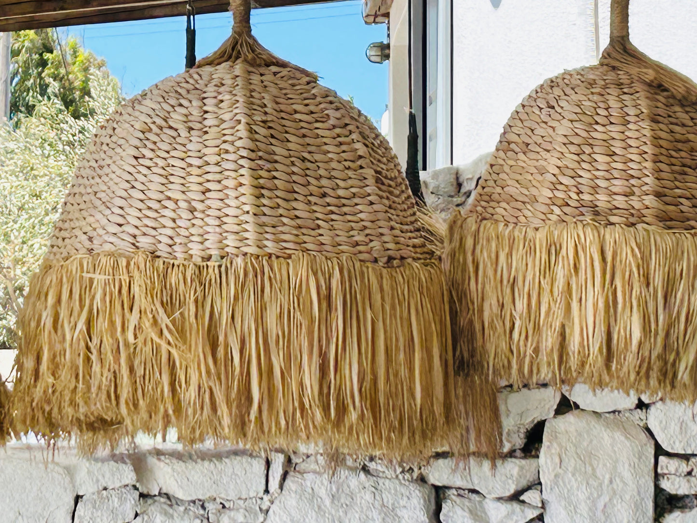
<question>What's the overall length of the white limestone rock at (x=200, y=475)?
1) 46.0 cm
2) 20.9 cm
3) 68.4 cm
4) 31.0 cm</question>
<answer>4)</answer>
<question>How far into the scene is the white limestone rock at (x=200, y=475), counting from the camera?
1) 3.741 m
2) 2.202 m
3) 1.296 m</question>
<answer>2)</answer>
